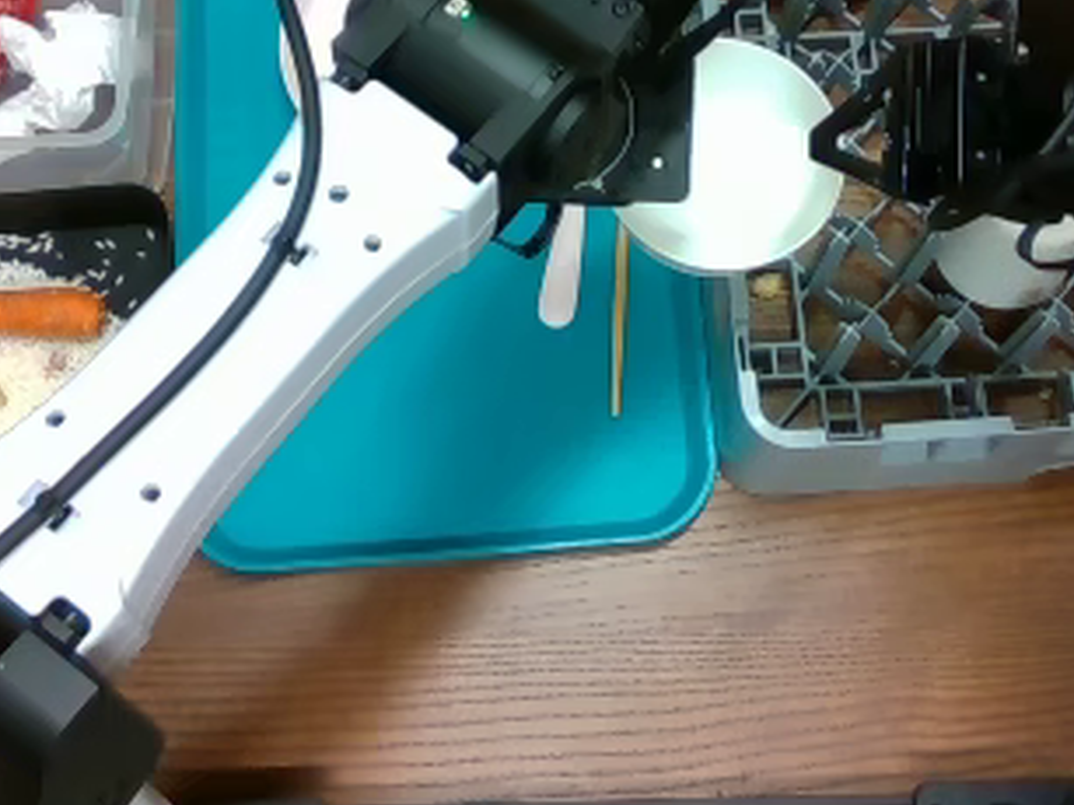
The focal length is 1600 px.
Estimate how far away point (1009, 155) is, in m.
0.648
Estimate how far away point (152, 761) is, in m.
0.481
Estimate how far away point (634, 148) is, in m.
0.660
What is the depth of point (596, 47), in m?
0.492
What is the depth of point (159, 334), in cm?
44.1
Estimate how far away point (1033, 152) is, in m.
0.639
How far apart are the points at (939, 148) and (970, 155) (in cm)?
2.2
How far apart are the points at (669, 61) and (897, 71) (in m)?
0.096
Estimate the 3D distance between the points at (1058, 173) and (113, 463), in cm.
39.2
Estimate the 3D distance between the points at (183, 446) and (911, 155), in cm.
34.7
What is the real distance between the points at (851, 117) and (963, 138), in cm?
7.4
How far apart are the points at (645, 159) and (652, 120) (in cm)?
1.6
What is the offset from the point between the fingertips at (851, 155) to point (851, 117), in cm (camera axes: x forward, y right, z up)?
-4.2, -0.8, 1.6
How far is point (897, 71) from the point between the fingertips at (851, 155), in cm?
8.3
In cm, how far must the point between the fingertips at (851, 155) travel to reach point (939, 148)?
8.7
